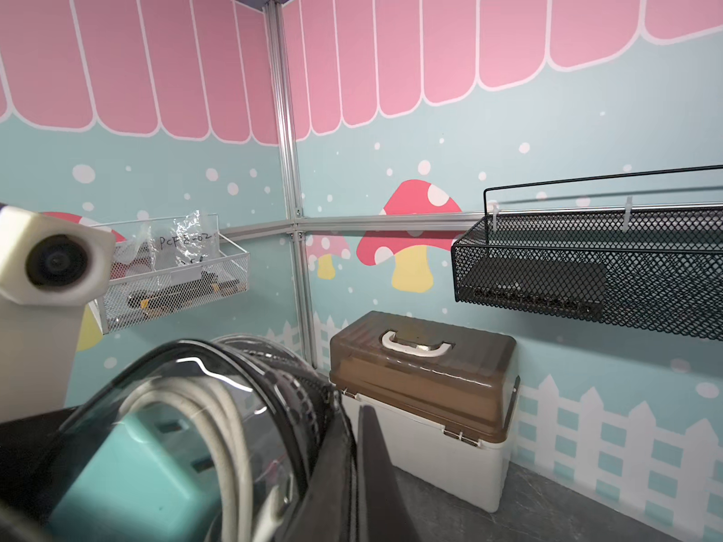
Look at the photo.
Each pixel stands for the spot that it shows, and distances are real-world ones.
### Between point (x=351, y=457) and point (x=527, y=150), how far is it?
56.3 centimeters

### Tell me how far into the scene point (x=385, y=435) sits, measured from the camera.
56.9 centimeters

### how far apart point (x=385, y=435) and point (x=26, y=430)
54.5 centimeters

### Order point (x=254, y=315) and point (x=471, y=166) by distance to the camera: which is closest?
point (x=471, y=166)

